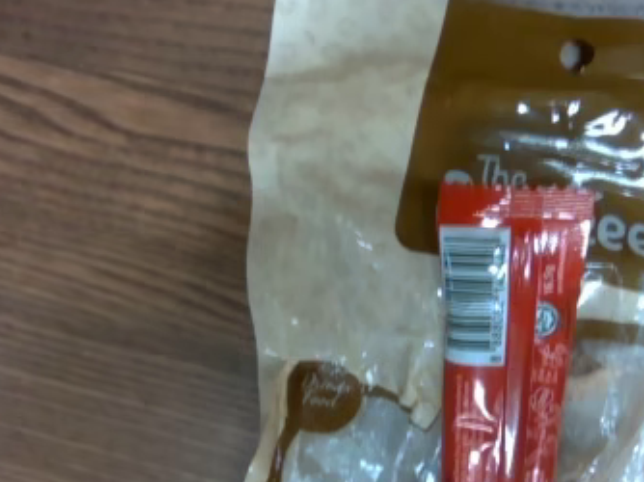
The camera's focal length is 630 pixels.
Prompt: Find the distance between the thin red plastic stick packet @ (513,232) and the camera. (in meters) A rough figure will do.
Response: Looks like 0.14 m.

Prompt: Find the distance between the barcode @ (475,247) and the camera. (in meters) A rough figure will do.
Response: Looks like 0.14 m.

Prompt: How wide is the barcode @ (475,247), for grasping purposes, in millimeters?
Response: Just about 14 mm.

